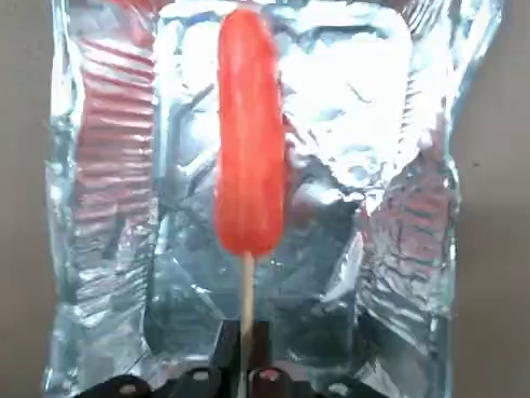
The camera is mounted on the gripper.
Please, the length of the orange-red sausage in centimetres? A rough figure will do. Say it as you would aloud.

Nine centimetres.

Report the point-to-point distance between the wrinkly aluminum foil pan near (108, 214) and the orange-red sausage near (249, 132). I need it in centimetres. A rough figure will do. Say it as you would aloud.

Six centimetres.

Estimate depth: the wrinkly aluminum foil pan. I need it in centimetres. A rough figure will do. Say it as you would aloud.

Sixteen centimetres.

